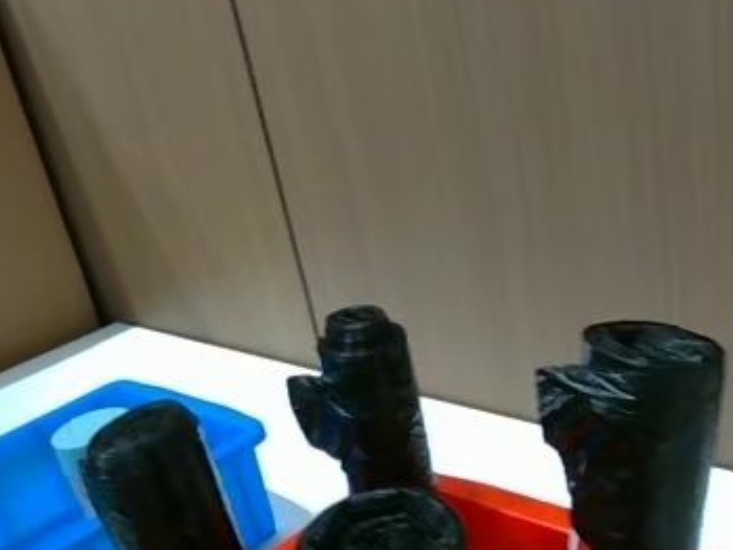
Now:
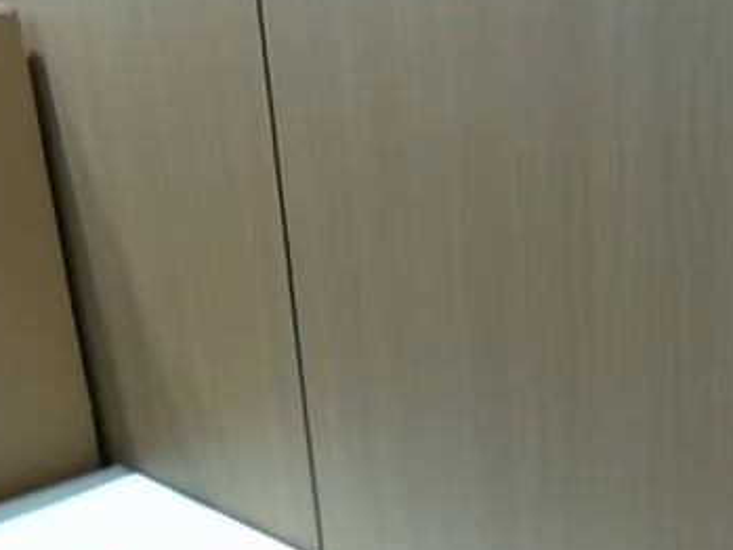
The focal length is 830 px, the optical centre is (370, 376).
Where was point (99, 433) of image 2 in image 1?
[93, 294]
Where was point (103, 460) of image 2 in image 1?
[102, 320]
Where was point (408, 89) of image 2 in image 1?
out of view
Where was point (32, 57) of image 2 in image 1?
out of view
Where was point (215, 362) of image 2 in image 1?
[192, 189]
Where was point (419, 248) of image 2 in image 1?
[376, 10]
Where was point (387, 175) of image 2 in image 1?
out of view
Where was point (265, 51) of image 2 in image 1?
out of view
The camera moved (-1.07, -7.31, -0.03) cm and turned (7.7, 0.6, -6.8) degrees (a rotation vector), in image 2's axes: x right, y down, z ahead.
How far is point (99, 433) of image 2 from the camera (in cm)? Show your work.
Same point in image 1: (93, 294)
Lens distortion: small
Corrected for the turn = (93, 294) rotated by (-7.7, -0.6, 6.8) degrees = (90, 373)
Disparity in y = 373 − 433 = -60 px
Pixels from centre = 373 − 376 = -3 px
Depth = (focal length × move down − pixels from centre × move ahead) ÷ disparity = (830 × (-7.31) − (-3) × (-0.03)) ÷ (-60) = (-6067.3 − 0.09) ÷ (-60) = -6067.39 ÷ (-60) = 101.1 cm
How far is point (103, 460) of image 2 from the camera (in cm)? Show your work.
Same point in image 1: (102, 320)
Lens distortion: small
Corrected for the turn = (102, 320) rotated by (-7.7, -0.6, 6.8) degrees = (95, 400)
Disparity in y = 400 − 460 = -60 px
Pixels from centre = 400 − 376 = 24 px
Depth = (focal length × move down − pixels from centre × move ahead) ÷ disparity = (830 × (-7.31) − 24 × (-0.03)) ÷ (-60) = (-6067.3 − (-0.72)) ÷ (-60) = -6066.58 ÷ (-60) = 101.1 cm
